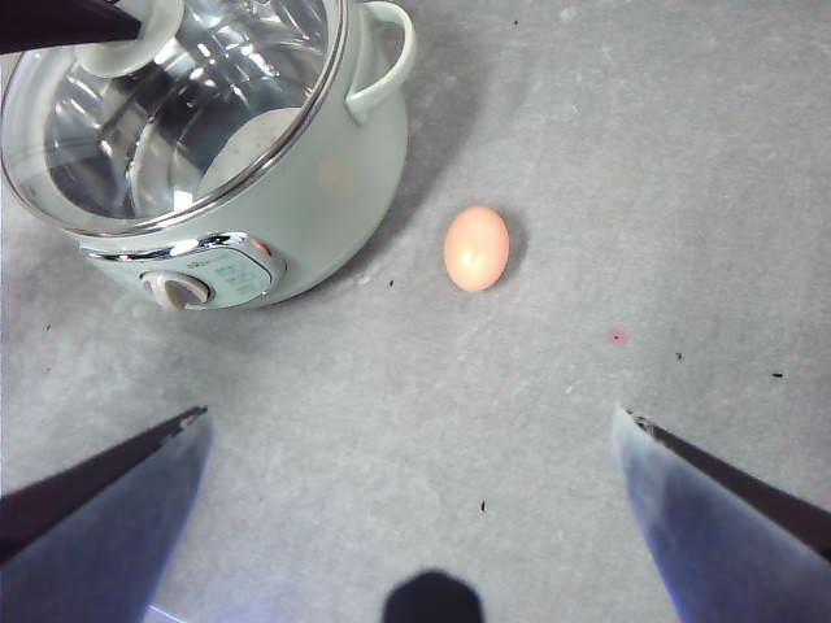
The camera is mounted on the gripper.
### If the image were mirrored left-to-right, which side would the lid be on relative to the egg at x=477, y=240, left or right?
right

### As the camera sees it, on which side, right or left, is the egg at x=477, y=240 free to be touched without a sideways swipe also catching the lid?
right

